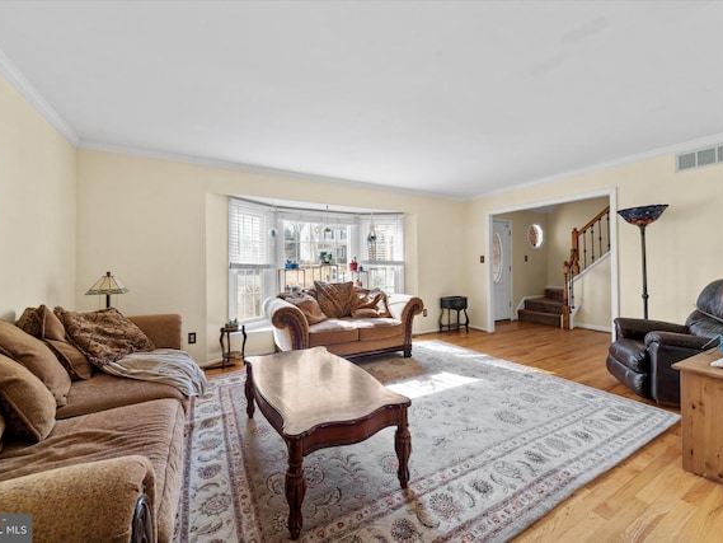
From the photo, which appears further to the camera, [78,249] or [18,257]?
[78,249]

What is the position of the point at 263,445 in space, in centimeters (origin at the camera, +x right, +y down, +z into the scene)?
(-64, 114, 204)

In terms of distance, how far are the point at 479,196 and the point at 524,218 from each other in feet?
6.29

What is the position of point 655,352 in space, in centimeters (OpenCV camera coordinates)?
(235, 65, 263)

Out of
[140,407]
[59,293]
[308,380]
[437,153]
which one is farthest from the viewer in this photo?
[437,153]

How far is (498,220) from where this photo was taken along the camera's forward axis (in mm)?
6600

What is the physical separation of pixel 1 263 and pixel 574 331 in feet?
23.5

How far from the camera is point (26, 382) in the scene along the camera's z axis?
1311mm

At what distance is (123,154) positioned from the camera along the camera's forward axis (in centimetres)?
319

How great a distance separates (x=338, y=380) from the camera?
6.52 feet

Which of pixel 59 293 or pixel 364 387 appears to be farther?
pixel 59 293

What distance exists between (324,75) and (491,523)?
2649 millimetres

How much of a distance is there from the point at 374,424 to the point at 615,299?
12.9 ft

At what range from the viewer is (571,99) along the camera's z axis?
2.48 m

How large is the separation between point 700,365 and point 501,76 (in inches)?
83.7

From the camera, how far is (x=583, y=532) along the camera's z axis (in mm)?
1431

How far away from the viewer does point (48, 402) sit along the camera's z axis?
1.38 meters

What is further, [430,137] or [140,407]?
[430,137]

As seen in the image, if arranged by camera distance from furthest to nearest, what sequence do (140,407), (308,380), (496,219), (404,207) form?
1. (496,219)
2. (404,207)
3. (308,380)
4. (140,407)

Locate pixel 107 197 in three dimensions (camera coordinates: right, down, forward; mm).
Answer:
(-2602, -753, 3127)

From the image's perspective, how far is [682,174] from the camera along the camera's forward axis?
11.5 ft

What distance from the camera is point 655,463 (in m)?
1.94

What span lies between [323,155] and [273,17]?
1.97m
